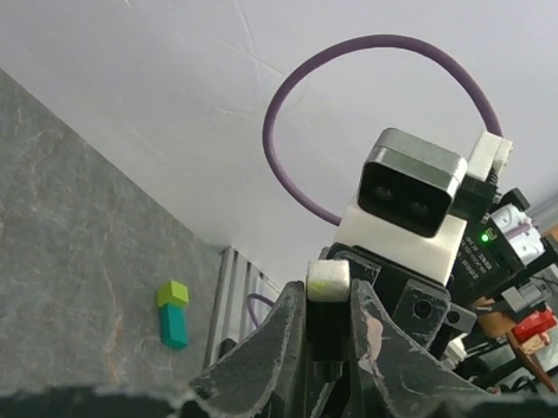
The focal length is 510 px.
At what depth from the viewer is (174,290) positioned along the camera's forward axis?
2.006 feet

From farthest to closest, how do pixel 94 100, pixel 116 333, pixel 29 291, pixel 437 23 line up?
pixel 94 100, pixel 437 23, pixel 116 333, pixel 29 291

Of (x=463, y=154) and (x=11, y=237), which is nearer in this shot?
(x=11, y=237)

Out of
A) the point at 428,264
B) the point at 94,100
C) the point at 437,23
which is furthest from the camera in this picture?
the point at 94,100

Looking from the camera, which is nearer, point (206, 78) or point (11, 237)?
point (11, 237)

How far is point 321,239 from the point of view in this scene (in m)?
0.83

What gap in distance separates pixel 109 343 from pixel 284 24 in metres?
0.44

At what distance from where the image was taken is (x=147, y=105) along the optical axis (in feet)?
2.38

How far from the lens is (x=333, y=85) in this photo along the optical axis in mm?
708

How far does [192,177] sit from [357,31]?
1.025 feet

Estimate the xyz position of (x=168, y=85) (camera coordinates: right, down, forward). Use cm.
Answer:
(-14.5, -16.5, 71.2)

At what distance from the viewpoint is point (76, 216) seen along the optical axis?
1.971 ft

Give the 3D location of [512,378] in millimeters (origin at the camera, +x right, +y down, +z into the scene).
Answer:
(1783, 1297, 3693)

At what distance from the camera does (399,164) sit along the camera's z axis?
0.714ft

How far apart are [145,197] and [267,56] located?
0.26 metres

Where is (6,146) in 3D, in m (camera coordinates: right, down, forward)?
(-0.291, -0.067, 0.586)

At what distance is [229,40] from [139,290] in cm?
33.7

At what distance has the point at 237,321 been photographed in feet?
2.33

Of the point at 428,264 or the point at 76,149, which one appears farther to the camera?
the point at 76,149

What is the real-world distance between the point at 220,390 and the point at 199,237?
2.478 feet

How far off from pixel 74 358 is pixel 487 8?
0.63m

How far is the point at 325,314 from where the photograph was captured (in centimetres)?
12.8

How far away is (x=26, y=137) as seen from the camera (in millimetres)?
619
